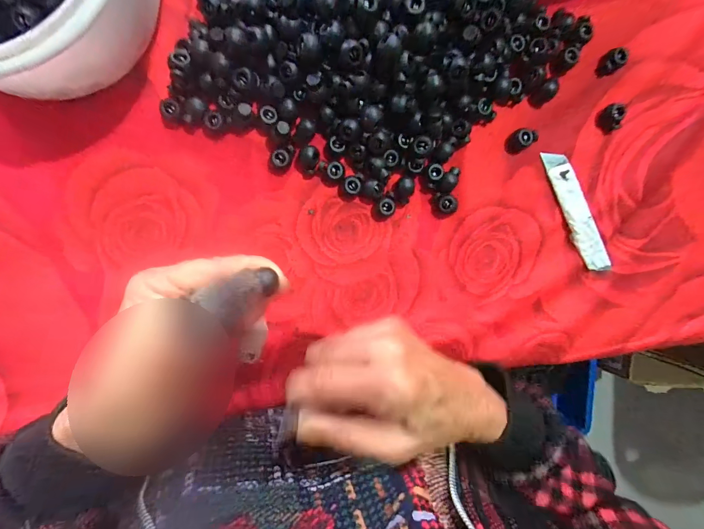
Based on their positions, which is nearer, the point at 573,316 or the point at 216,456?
the point at 216,456

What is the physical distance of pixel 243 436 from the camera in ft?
0.720

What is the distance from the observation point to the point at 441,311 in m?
0.267

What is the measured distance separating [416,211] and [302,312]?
11.8 cm

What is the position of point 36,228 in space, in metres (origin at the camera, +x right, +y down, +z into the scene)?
(-0.218, -0.025, 0.233)

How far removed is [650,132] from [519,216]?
125mm

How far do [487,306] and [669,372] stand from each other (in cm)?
75.5

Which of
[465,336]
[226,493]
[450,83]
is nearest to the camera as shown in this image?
[226,493]

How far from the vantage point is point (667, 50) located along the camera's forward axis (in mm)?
261

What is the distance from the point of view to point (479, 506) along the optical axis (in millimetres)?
194

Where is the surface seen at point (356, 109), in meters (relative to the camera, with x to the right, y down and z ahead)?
(0.003, -0.106, 0.230)

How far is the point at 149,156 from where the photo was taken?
237 millimetres

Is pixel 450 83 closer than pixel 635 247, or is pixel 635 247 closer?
pixel 450 83

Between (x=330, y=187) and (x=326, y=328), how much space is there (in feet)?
0.350

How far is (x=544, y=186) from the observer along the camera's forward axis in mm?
261

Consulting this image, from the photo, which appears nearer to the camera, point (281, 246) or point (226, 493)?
point (226, 493)

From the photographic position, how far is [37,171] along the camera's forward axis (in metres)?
0.227

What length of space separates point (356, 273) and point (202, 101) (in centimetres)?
15.9

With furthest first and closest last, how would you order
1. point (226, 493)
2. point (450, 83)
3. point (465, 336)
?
point (465, 336), point (450, 83), point (226, 493)

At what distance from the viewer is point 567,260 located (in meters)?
0.270

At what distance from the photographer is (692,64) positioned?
0.858 feet

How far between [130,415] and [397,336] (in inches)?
6.11

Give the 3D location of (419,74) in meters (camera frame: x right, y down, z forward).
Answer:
(0.044, -0.125, 0.221)
